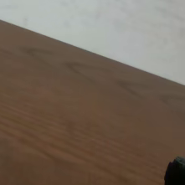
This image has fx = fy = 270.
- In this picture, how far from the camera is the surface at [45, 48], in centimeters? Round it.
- Approximately 55 centimeters.
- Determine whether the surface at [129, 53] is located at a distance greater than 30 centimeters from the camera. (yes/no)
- Yes.
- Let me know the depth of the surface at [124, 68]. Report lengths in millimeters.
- Approximately 628 millimeters.
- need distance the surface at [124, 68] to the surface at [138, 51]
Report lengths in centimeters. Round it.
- Approximately 5 centimeters.
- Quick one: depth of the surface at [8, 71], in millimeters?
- Approximately 428 millimeters.
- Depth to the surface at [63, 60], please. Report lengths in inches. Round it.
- Approximately 21 inches.
